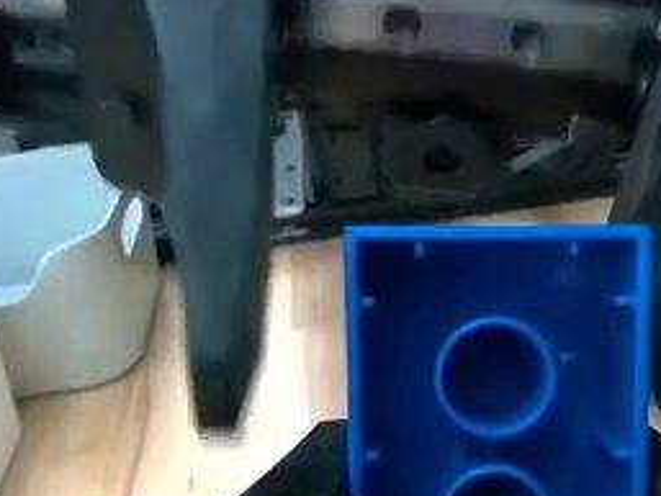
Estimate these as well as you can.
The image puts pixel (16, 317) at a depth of 0.395 metres.
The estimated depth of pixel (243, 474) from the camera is 0.350 metres.
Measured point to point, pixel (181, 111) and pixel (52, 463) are 0.326 metres apart.
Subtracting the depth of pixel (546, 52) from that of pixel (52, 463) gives 0.239 metres.
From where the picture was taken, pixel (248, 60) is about 0.096 metres away.
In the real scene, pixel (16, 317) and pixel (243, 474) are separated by 0.133 metres, point to point.
